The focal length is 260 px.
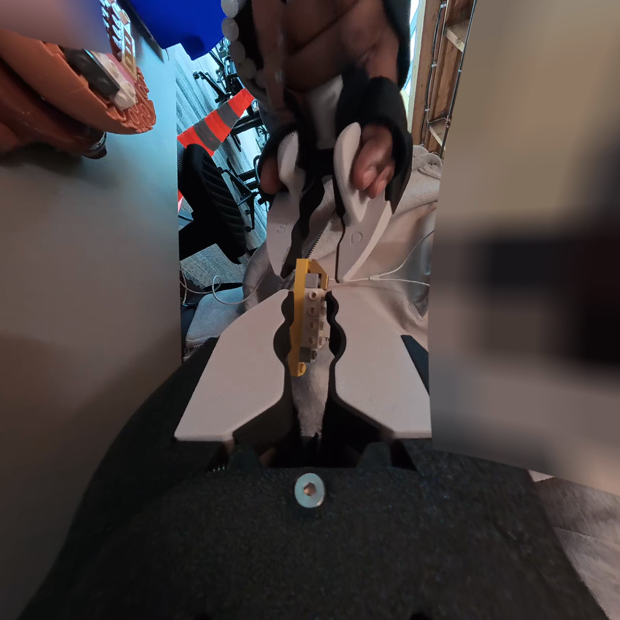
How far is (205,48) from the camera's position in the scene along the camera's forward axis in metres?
0.32

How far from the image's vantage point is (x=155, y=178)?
23.6 centimetres

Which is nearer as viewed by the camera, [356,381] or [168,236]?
[356,381]

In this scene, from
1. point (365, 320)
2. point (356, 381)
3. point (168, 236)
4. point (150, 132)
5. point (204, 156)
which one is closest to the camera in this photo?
point (356, 381)

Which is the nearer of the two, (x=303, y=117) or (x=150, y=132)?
(x=303, y=117)

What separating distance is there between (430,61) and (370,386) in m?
5.35

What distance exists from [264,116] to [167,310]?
16.0 centimetres

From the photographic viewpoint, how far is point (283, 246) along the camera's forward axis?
6.13 inches

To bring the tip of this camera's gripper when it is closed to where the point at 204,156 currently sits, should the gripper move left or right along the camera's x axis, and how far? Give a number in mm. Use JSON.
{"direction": "left", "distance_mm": 167}

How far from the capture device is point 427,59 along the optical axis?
12.240ft

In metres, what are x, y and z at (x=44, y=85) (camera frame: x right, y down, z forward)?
(-0.106, -0.089, 0.104)

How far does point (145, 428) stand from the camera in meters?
0.07

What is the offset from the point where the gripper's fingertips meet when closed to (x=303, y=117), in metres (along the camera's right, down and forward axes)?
(-0.004, -0.108, 0.014)

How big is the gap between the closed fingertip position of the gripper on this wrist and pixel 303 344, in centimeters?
2.8

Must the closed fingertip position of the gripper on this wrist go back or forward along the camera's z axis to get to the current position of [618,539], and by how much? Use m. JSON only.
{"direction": "forward", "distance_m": 0.033}

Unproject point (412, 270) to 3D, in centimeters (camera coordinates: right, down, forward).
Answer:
(11.0, -4.2, 28.0)

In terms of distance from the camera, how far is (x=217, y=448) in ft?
0.20

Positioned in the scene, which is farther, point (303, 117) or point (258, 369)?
point (303, 117)

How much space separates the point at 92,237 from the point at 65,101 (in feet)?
0.21

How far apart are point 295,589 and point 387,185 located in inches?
6.35

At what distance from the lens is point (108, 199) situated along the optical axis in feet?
0.57

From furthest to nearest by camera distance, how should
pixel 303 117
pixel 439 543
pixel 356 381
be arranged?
pixel 303 117
pixel 356 381
pixel 439 543

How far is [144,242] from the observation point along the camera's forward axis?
0.634 feet

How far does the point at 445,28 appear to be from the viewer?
11.282ft

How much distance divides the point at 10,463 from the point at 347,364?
0.393 ft

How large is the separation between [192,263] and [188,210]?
1.159 ft

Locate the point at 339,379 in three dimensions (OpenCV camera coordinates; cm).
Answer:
(0.9, 2.1, 7.8)
